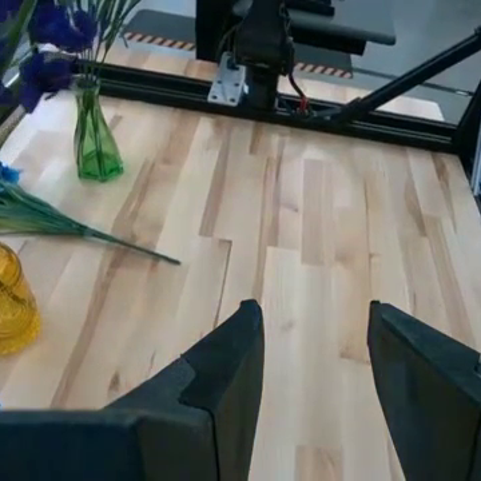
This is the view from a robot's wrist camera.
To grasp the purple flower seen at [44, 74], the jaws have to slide left.
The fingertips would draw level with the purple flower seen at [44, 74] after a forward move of 16.5 centimetres.
